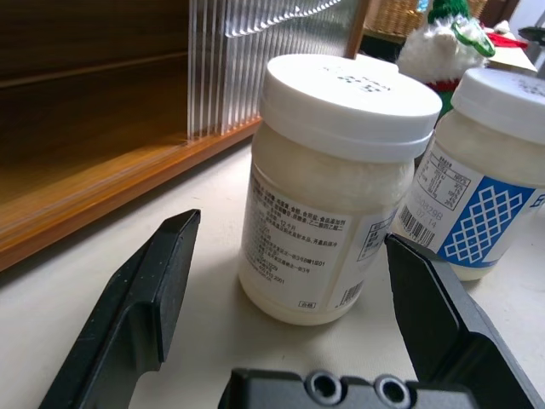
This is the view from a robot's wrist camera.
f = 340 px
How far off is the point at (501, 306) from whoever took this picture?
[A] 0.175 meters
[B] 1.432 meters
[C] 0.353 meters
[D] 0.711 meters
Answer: A
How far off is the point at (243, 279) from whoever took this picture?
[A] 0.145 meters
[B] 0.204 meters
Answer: A
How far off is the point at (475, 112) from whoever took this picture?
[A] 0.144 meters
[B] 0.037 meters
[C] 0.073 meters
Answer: A
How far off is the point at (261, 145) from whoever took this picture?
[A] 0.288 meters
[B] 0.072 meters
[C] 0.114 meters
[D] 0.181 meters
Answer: C
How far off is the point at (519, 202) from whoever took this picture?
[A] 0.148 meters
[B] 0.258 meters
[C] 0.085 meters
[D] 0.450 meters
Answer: A
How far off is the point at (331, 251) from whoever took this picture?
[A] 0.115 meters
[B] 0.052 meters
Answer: A
